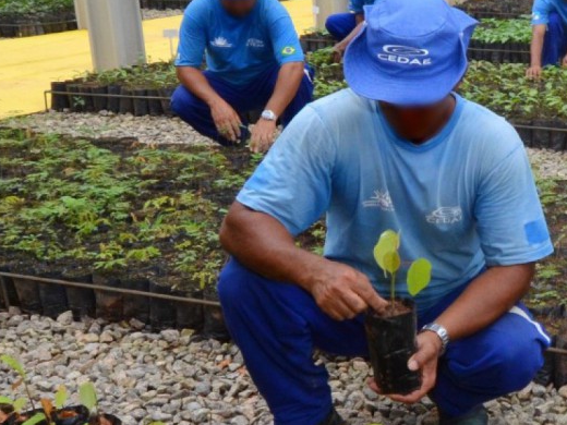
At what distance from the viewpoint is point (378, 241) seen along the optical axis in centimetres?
259

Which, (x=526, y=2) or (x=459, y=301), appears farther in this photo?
(x=526, y=2)

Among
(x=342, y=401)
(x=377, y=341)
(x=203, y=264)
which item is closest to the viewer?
(x=377, y=341)

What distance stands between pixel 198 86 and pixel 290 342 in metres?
2.72

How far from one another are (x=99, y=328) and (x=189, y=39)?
195cm

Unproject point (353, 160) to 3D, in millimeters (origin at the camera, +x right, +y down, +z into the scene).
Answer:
(174, -128, 2745)

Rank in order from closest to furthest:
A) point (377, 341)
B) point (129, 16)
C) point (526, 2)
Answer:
point (377, 341), point (129, 16), point (526, 2)

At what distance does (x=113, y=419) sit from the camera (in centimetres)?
308

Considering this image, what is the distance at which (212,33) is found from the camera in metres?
5.77

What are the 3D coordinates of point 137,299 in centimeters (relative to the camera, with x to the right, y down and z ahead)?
(-55, 33, 420)

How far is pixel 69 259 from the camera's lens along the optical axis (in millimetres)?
4564

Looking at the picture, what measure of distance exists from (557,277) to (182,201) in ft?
6.20

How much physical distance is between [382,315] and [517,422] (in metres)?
1.03

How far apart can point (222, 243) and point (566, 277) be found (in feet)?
6.11

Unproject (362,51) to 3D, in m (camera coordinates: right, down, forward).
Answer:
(0.19, -0.38, 2.61)

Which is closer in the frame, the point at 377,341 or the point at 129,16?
the point at 377,341

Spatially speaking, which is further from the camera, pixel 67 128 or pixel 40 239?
pixel 67 128

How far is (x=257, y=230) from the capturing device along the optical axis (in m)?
2.67

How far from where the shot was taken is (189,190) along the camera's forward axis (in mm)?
5487

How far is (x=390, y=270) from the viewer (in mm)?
2462

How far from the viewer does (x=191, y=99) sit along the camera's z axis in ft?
19.7

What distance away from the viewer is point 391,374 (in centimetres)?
254

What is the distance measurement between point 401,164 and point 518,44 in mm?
7532
